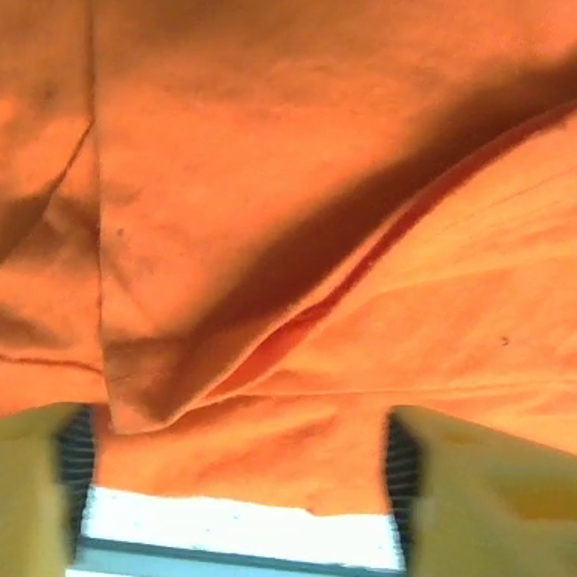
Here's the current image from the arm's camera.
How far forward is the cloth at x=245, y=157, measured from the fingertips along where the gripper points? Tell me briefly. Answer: Approx. 2.2 inches.
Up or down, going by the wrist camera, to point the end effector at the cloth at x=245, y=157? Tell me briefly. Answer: Should be up.
